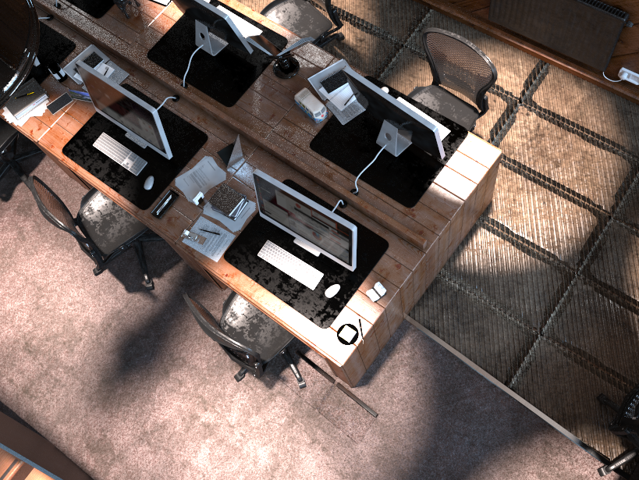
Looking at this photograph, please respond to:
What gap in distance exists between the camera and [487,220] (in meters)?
5.07

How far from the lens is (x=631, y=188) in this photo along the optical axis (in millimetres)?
5003

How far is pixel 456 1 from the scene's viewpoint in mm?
5666

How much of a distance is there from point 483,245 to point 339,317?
1.41 m

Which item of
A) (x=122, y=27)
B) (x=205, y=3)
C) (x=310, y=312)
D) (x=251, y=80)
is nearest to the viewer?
(x=310, y=312)

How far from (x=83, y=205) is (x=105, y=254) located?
43 cm

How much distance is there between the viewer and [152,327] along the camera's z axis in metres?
5.12

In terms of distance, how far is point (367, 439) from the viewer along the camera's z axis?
4.60 meters

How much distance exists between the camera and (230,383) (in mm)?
4874

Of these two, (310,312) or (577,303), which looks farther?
(577,303)

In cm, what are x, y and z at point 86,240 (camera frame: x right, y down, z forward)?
(-150, 0, 448)

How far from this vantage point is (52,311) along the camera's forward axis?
528 centimetres

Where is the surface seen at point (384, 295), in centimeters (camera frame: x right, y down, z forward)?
(39, 34, 419)

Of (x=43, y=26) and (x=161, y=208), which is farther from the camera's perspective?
(x=43, y=26)

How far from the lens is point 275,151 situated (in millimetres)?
4575

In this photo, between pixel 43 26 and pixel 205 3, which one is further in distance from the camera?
pixel 43 26

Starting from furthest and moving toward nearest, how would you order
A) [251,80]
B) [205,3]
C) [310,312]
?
[251,80]
[205,3]
[310,312]

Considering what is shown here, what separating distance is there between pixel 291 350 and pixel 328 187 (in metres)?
1.23

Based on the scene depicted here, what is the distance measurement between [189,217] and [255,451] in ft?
5.36

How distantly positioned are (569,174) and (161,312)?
126 inches

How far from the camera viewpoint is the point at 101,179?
4781 mm

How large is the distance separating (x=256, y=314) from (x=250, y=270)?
0.35 meters

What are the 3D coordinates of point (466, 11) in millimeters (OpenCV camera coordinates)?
(1212, -1888, 5678)
